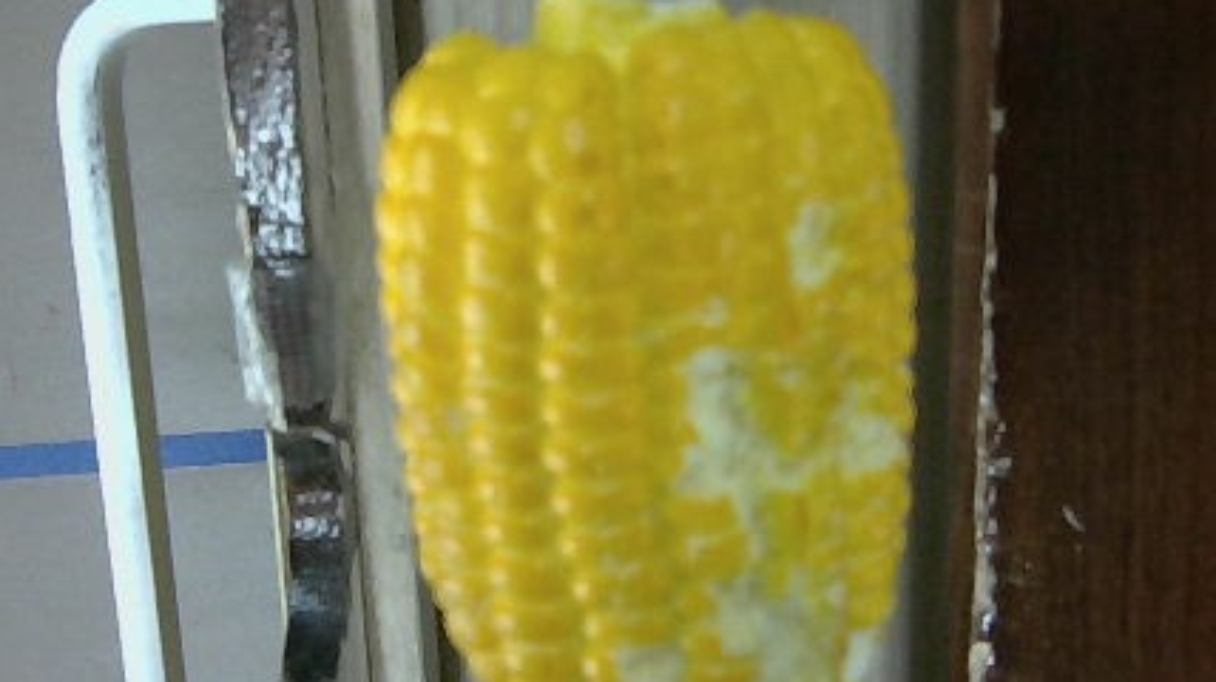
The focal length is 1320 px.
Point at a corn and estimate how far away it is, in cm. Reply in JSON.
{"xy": [643, 231], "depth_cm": 10.9}
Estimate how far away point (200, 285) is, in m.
0.377
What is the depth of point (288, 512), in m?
0.202
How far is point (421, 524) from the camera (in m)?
0.126
